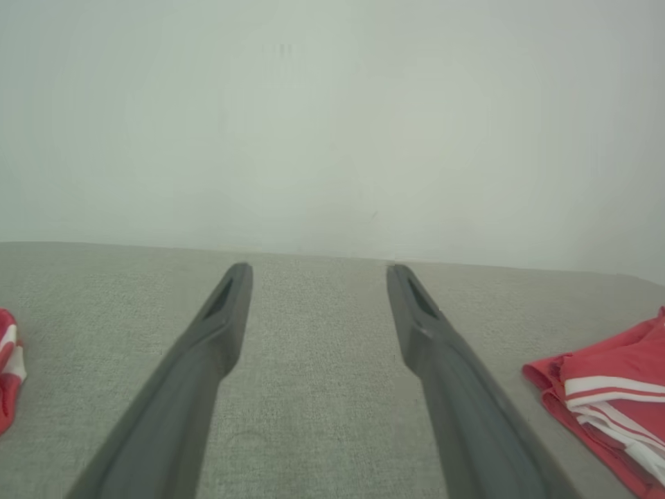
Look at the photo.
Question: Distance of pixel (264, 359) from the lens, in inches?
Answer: 9.4 in or so.

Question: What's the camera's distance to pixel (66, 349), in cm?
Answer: Somewhere near 21.6 cm.

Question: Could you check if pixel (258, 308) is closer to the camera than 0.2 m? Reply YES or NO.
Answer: NO

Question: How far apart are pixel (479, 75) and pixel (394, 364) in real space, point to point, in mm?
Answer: I'd say 492 mm.

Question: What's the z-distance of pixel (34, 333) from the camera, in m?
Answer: Around 0.224 m.

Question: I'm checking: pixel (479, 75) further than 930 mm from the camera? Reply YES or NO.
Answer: NO

